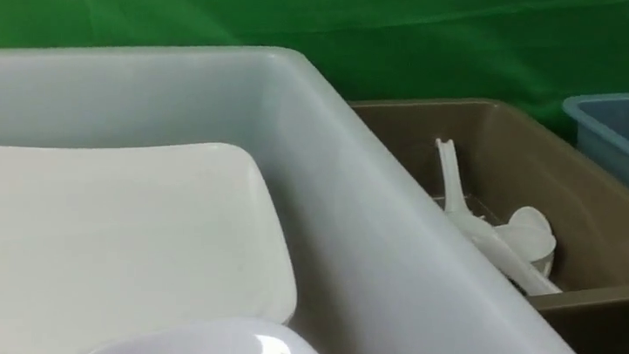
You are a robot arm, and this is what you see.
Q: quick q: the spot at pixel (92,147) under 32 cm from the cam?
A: no
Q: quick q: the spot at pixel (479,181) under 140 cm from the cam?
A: yes
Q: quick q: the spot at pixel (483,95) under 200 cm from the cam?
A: yes
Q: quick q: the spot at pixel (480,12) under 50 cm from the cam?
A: no
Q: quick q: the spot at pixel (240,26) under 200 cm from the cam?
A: yes
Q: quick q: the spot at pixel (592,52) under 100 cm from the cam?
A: yes
